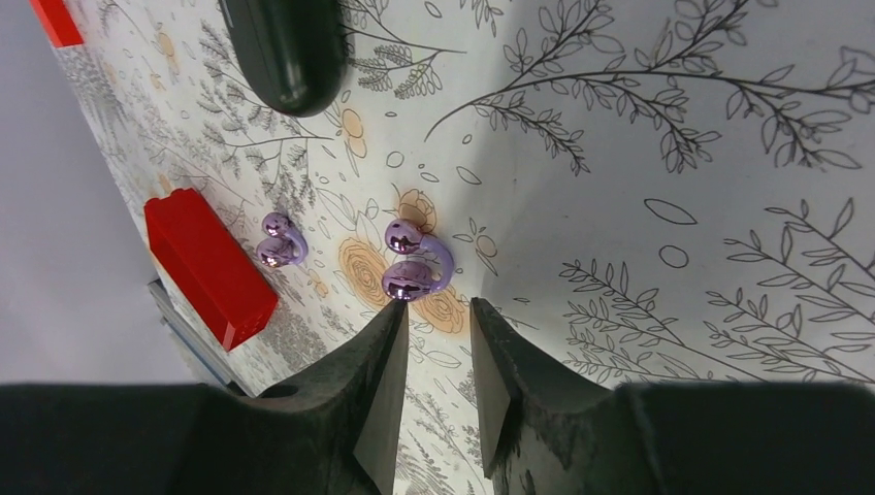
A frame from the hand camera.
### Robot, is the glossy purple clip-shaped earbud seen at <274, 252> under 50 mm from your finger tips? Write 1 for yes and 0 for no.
0

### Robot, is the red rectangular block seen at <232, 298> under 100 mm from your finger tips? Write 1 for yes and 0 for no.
0

